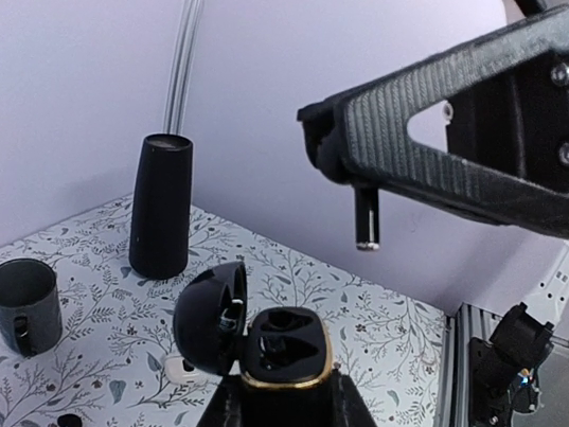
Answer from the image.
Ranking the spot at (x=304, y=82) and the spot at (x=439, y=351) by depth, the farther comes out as the spot at (x=304, y=82).
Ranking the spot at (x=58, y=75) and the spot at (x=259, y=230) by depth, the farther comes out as the spot at (x=259, y=230).
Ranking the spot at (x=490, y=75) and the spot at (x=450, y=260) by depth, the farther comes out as the spot at (x=450, y=260).
